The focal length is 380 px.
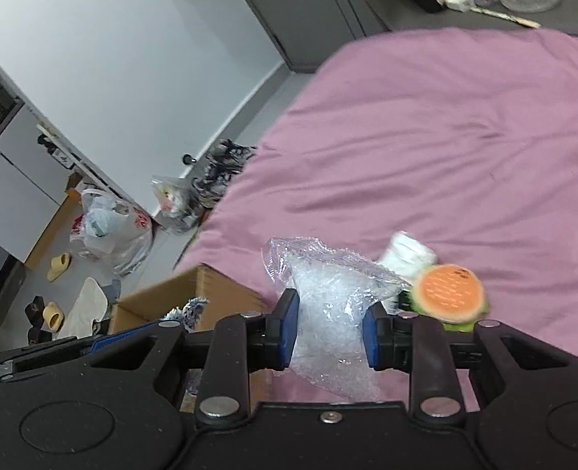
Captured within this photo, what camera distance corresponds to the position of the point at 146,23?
116.1 cm

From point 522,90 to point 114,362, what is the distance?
1.476ft

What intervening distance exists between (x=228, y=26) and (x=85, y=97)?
65.8 cm

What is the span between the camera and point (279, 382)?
1.100ft

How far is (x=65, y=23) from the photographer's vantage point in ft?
3.17

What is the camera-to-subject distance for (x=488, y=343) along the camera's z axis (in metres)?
0.08

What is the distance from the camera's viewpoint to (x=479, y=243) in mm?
296

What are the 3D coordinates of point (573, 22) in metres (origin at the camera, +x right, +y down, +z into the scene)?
(0.430, -0.323, 0.387)

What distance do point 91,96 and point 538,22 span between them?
1302 millimetres

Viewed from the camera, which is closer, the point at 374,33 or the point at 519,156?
the point at 519,156

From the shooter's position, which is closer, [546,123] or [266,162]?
[546,123]

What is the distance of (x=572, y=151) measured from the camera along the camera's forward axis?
27.8 cm

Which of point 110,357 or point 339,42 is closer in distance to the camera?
point 110,357

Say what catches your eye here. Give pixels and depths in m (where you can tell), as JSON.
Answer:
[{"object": "clear bubble-wrap bag", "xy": [335, 303]}, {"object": "burger toy", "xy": [447, 293], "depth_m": 0.259}]

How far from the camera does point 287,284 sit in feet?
0.50

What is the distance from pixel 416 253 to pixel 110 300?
1398mm

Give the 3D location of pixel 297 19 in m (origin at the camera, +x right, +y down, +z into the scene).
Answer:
(0.016, -0.858, 1.338)

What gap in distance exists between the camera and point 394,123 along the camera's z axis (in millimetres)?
428
